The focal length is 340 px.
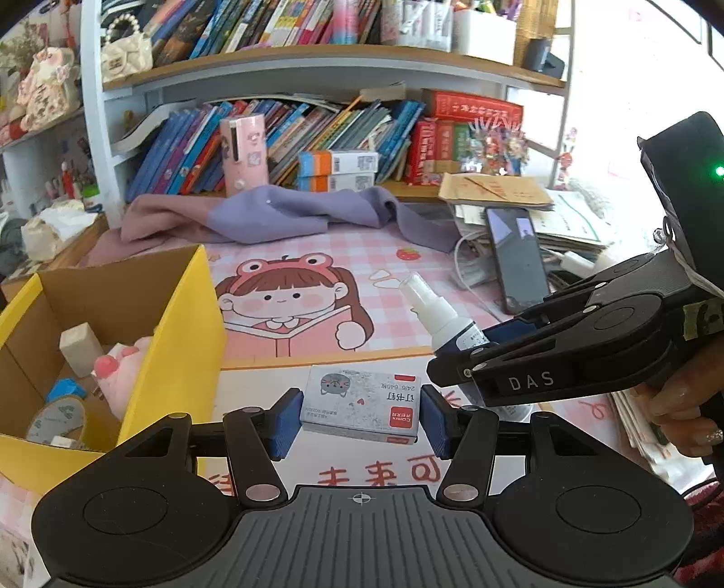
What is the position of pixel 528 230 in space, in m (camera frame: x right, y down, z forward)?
(0.238, -0.117, 0.439)

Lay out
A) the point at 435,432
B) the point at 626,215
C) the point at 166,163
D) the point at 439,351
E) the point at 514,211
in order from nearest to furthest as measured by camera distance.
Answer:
the point at 435,432
the point at 439,351
the point at 514,211
the point at 166,163
the point at 626,215

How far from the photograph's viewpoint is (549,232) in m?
0.442

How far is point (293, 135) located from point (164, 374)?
0.567m

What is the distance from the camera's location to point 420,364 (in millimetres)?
340

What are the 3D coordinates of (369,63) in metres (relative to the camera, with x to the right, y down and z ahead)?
(0.011, -0.496, 0.541)

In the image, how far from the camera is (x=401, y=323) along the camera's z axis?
0.390 m

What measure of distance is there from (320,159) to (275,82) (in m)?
0.279

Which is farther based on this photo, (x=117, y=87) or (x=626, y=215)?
(x=626, y=215)

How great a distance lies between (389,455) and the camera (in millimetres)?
258

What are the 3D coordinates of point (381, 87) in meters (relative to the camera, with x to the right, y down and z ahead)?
(0.039, -0.513, 0.647)

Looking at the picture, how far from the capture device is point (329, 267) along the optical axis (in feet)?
1.578

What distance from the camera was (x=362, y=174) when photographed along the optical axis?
60.8 cm

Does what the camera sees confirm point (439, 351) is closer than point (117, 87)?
Yes

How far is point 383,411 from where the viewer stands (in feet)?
0.460

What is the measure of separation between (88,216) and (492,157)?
0.784 metres

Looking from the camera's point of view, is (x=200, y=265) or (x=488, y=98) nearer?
(x=200, y=265)

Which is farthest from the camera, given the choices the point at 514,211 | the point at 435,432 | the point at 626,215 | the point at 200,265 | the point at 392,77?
the point at 626,215

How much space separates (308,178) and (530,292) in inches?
17.07

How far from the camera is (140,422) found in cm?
14.7

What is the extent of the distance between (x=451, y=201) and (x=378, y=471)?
1.293ft

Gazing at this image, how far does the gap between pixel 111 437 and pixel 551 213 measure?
25.85 inches

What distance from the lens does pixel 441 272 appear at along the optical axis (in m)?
0.482
